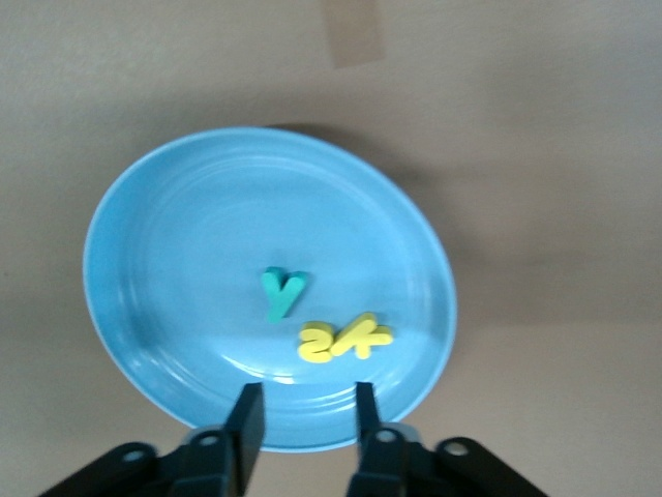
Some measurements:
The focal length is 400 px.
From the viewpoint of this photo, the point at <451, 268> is 21.8 cm away.
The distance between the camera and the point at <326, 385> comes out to 25.1 cm.
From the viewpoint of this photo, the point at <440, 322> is 21.1 cm away.
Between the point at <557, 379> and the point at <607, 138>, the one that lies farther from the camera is the point at <557, 379>.
